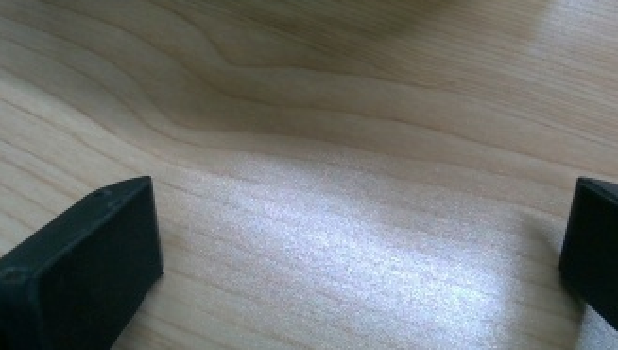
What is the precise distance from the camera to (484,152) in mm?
111

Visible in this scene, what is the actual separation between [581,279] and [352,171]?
0.057 metres

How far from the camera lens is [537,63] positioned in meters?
0.123

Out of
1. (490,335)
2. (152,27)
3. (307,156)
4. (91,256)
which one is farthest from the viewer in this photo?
(152,27)

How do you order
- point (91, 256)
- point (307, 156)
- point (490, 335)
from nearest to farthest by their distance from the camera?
point (91, 256) < point (490, 335) < point (307, 156)

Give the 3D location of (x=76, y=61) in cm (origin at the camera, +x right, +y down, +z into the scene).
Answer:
(-7.2, -3.5, 12.9)

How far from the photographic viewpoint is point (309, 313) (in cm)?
9.5

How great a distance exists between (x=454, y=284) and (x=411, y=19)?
0.277ft

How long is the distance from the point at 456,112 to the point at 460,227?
3.5 cm

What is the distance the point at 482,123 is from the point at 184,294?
0.091m

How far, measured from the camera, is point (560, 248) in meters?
0.100

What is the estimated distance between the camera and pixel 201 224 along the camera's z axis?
105mm

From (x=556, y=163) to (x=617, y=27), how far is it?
59mm

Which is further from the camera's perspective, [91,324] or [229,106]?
[229,106]

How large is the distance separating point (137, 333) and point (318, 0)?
0.366 ft

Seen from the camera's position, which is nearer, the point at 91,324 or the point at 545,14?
the point at 91,324

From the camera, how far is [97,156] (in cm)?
11.4

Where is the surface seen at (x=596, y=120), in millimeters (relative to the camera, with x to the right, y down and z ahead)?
(83, -16, 115)

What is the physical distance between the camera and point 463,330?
3.65 inches

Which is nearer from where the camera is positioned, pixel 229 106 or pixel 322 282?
pixel 322 282

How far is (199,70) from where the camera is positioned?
0.126 meters

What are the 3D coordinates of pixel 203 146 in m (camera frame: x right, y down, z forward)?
(-0.029, -0.008, 0.114)

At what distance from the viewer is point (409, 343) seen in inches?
3.61
